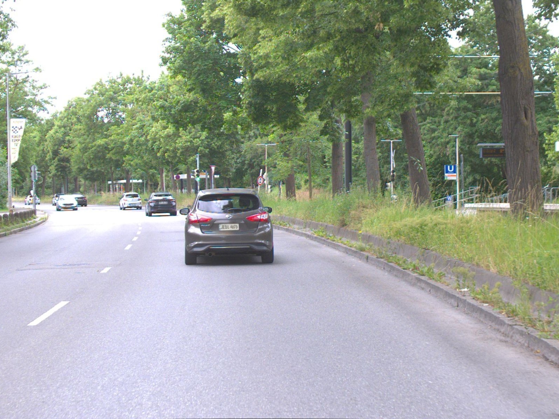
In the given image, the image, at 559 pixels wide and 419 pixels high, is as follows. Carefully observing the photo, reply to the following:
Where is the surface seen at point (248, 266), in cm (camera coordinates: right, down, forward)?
(-62, 112, 2368)

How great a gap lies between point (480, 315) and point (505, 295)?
64 cm

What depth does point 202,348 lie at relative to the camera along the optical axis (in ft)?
38.2

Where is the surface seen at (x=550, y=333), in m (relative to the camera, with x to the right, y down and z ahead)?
(2.58, 1.17, 11.42)

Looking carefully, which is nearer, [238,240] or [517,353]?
[517,353]

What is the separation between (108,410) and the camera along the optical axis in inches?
327

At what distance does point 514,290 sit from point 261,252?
30.4 ft

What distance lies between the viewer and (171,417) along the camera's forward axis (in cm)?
816

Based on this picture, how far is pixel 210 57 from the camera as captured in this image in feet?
189

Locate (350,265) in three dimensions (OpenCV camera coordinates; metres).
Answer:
(1.39, 1.09, 23.49)

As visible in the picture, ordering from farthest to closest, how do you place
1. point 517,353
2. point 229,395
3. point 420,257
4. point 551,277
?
point 420,257 > point 551,277 > point 517,353 > point 229,395

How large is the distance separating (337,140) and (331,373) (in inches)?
1417

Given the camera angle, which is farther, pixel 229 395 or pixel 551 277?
pixel 551 277

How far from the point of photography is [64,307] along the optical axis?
15618mm

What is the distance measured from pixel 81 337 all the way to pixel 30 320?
187cm

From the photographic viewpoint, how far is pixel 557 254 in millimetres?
13973

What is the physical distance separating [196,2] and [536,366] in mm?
50549

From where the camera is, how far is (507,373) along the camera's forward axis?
32.9 ft

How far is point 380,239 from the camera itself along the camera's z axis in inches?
1040

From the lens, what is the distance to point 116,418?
807 cm

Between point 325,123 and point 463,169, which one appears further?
point 463,169

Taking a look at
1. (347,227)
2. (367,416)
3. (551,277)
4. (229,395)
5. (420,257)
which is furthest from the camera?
(347,227)

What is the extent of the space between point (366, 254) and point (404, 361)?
14678 mm
